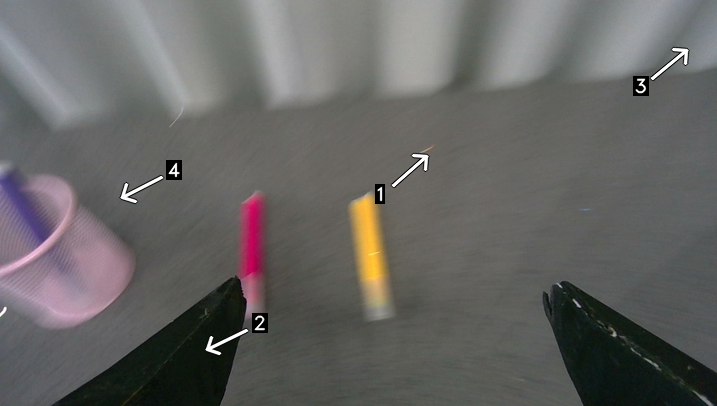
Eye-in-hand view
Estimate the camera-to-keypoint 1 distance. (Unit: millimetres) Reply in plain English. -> I'd estimate 419 mm.
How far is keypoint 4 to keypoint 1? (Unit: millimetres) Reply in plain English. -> It comes to 326 mm.
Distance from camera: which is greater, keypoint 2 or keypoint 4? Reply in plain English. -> My answer is keypoint 4.
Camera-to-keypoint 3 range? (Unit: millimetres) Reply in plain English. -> Its depth is about 519 mm.
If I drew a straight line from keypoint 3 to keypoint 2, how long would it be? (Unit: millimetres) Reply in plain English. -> About 700 mm apart.
